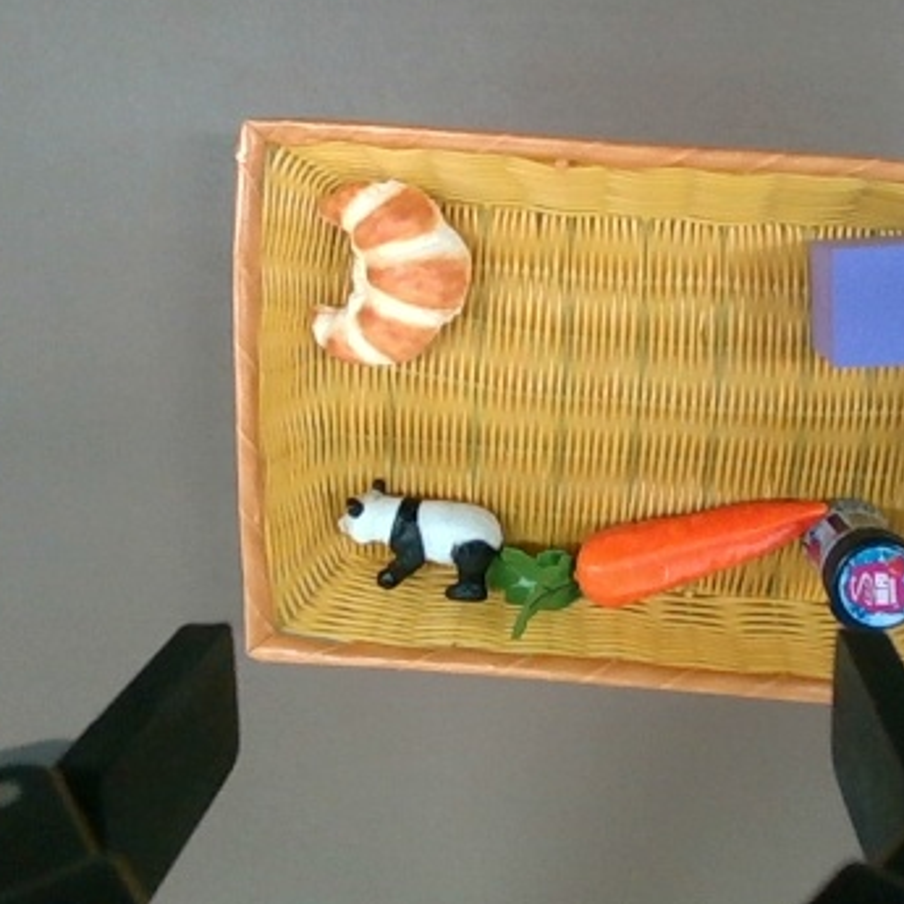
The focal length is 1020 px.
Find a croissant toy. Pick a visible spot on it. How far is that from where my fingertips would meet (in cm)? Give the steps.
Where the fingertips would meet: at (534, 688), depth ~ 16.4 cm
Croissant toy: at (412, 265), depth ~ 52.4 cm
Forward = object depth - fingertip depth = 52.4 - 16.4 = 36.0 cm
Right of the fingertips ~ -8.5 cm
Down from the fingertips ~ -8.2 cm
Total distance = sqrt(forward**2 + right**2 + down**2) = sqrt(36.0**2 + (-8.5)**2 + (-8.2)**2) = 37.9 cm
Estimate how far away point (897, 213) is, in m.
0.538
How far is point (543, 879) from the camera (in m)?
0.620
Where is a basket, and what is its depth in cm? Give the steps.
Location: (627, 370)
Opposite edges: (601, 683), (639, 147)
Size in pixels = sqrt((639 - 601)**2 + (683 - 147)**2) = 537 px
Actual size ~ 28.0 cm
Depth = focal length * actual size / size in pixels = 1020 * 28.0 / 537 = 53.2 cm
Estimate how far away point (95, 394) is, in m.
0.592
